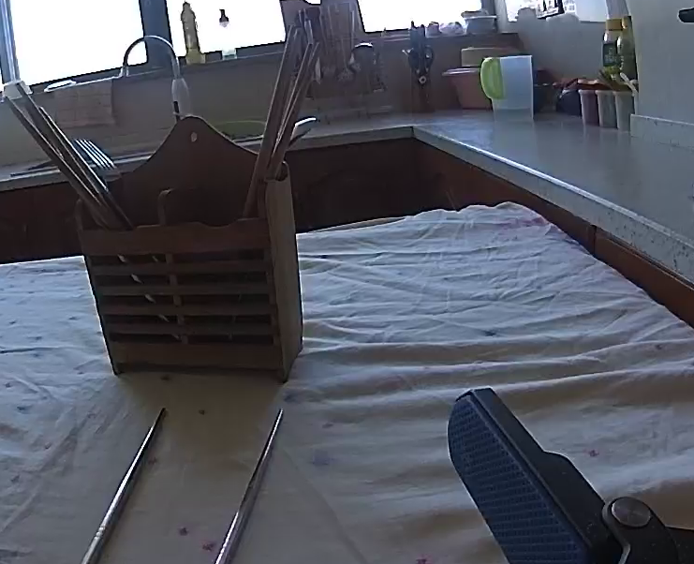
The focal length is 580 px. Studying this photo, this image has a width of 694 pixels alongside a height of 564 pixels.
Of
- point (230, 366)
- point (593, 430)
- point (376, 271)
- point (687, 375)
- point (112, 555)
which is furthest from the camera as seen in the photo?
point (376, 271)

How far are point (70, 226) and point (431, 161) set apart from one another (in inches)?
38.63

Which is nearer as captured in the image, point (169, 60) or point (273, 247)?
point (273, 247)

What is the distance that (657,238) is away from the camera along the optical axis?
46.6cm

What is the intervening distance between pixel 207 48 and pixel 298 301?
1788mm

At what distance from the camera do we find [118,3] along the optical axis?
1.943 m

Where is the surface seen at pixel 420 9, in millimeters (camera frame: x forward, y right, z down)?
(2043, 327, -1021)

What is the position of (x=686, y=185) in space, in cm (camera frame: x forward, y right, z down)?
(59.2, 41.1, -9.8)

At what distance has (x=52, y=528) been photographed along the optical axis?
0.251 meters

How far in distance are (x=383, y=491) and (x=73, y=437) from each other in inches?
7.82

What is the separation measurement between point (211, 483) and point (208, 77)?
182.8 centimetres

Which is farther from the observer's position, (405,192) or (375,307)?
(405,192)

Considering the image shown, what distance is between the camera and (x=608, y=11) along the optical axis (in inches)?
50.60

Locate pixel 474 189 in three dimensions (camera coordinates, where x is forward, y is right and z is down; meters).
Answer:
(1.039, 0.238, -0.162)

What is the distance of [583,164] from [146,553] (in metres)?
0.737

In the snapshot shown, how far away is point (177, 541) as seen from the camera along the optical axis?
0.822ft

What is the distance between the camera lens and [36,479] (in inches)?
11.38

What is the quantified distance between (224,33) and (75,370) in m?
1.870

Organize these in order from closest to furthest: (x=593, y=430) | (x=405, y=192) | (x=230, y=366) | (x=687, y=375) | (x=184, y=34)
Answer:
(x=593, y=430), (x=687, y=375), (x=230, y=366), (x=405, y=192), (x=184, y=34)

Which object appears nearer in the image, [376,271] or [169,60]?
[376,271]

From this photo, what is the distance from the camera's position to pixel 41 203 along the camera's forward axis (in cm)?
143.4

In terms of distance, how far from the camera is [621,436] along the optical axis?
29.8 cm

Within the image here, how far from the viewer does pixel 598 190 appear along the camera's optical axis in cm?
61.3
